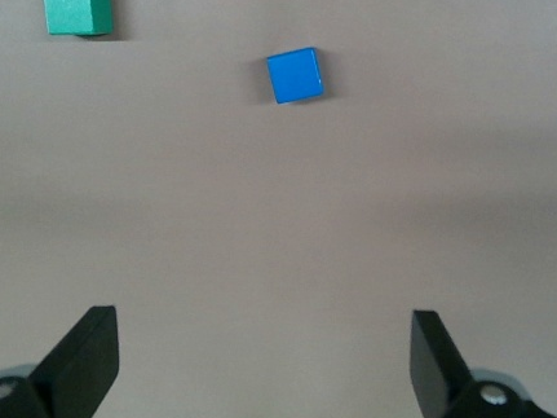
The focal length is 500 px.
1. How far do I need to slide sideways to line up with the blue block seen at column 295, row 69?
Right 0.6 cm.
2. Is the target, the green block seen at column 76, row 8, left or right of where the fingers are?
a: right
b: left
b: left
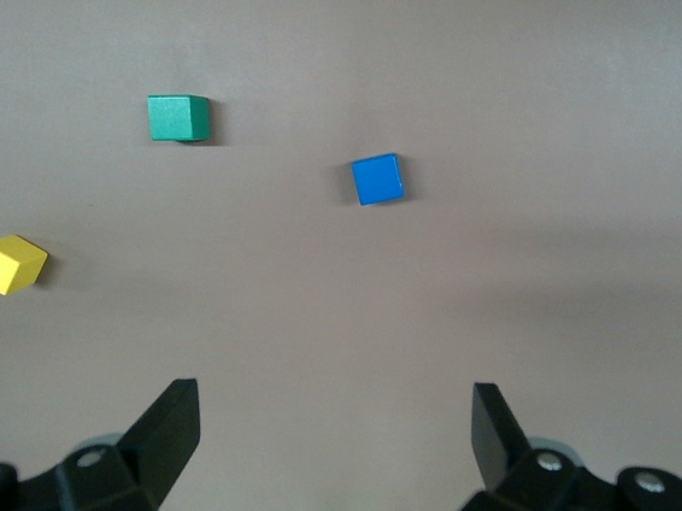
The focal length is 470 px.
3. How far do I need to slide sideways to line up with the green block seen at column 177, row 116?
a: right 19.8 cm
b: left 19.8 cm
b: left 19.8 cm
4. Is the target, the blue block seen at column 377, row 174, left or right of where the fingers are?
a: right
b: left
a: right
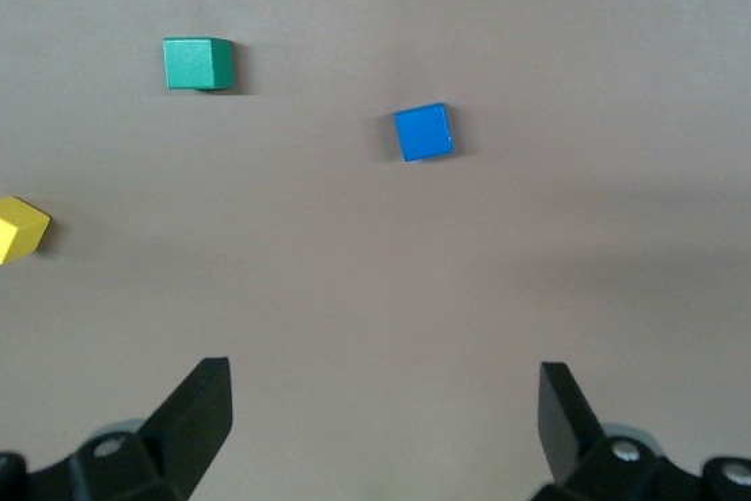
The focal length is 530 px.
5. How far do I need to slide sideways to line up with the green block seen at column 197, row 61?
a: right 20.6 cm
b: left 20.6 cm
b: left 20.6 cm
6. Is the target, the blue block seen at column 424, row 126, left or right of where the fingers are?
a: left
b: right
b: right
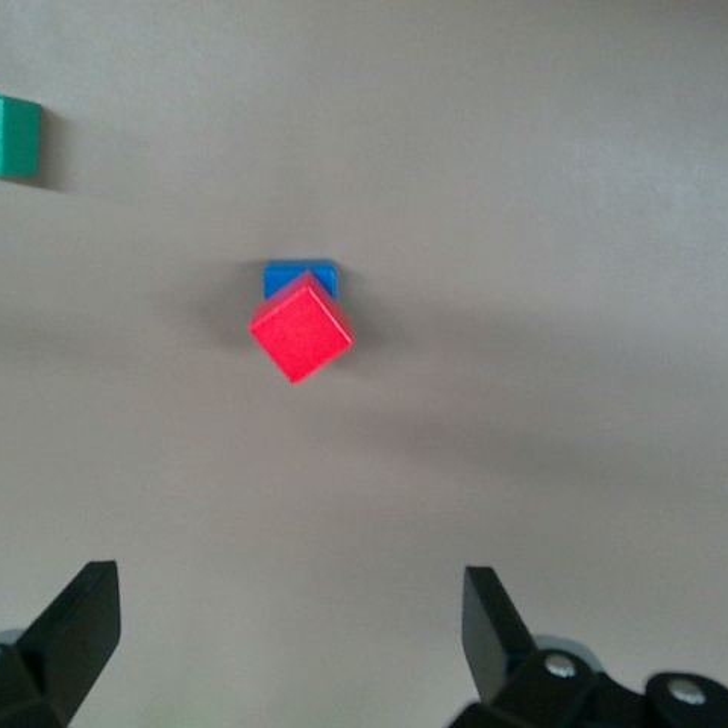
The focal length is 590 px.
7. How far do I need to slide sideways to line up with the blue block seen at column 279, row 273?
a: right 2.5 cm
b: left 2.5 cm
b: left 2.5 cm
